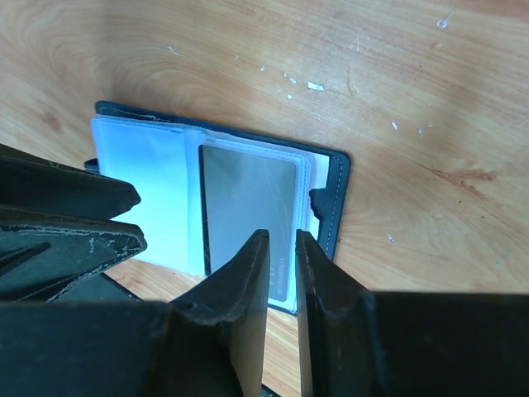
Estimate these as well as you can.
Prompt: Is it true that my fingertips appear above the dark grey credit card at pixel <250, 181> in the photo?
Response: No.

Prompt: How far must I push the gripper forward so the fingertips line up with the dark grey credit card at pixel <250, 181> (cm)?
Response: 4.1 centimetres.

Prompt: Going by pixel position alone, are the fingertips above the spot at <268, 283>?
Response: Yes.

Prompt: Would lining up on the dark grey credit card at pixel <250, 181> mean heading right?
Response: No.

